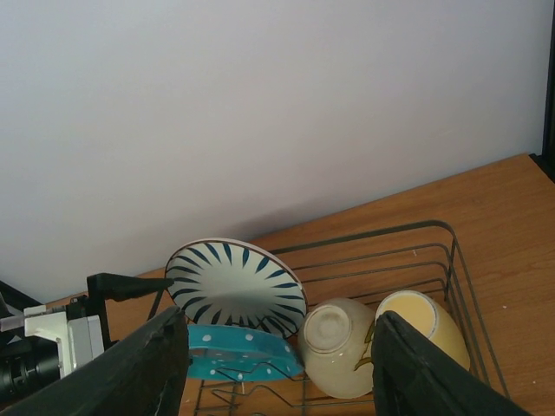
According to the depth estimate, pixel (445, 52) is 0.433 m from the camera.
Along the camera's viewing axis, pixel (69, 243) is 0.711 m out.
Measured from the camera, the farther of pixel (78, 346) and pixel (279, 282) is pixel (279, 282).
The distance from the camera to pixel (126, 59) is 0.445 m.
